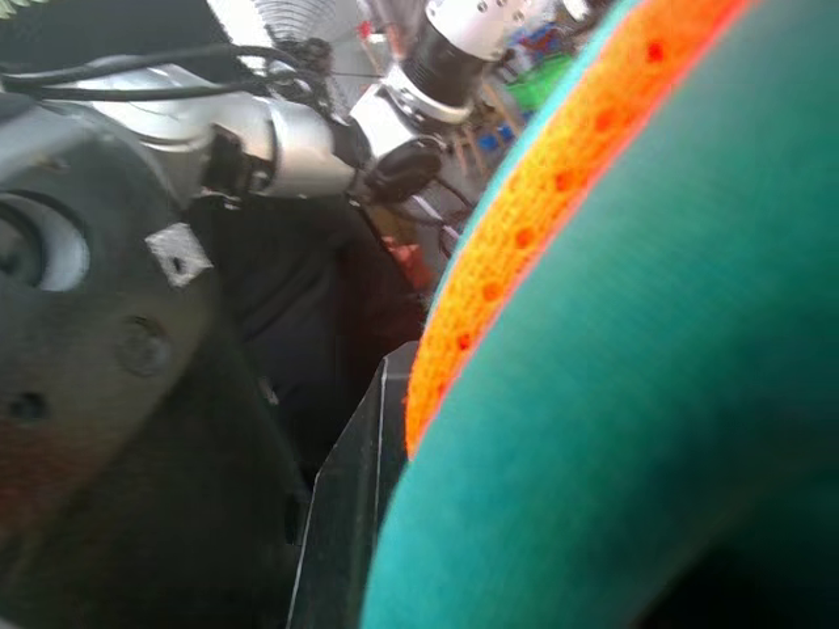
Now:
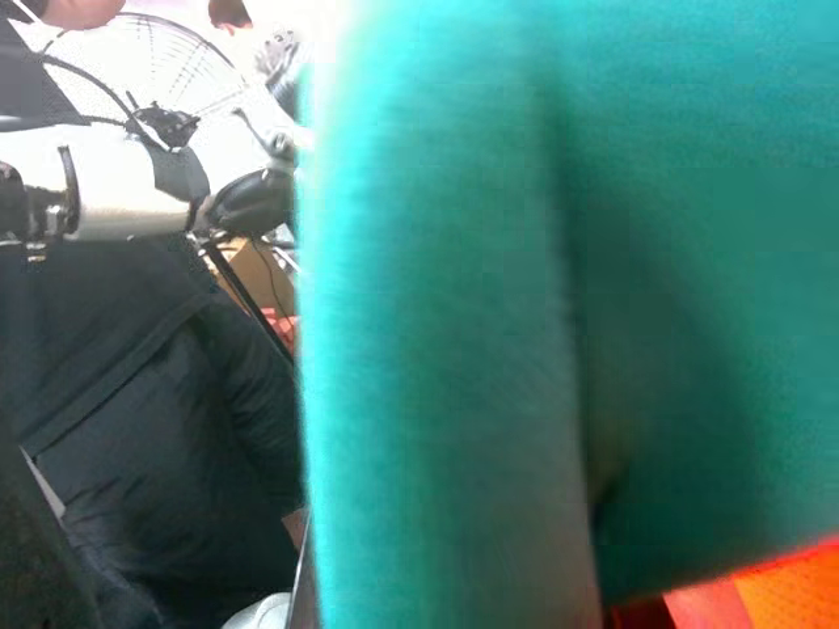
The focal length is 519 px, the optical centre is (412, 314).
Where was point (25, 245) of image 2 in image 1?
[226, 197]
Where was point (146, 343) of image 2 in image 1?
[300, 274]
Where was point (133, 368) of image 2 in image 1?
[290, 295]
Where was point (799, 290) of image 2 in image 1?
out of view
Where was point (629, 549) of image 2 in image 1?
out of view
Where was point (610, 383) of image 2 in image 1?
out of view
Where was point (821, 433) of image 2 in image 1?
out of view
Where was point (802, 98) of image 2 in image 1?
out of view
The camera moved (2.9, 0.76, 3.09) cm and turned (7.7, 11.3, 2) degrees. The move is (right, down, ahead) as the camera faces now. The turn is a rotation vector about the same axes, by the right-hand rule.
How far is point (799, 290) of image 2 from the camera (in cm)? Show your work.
Same point in image 1: out of view, so can't triangulate
Depth ≈ 4.8 cm
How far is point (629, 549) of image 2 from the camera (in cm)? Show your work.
Same point in image 1: out of view, so can't triangulate
Depth ≈ 6.1 cm
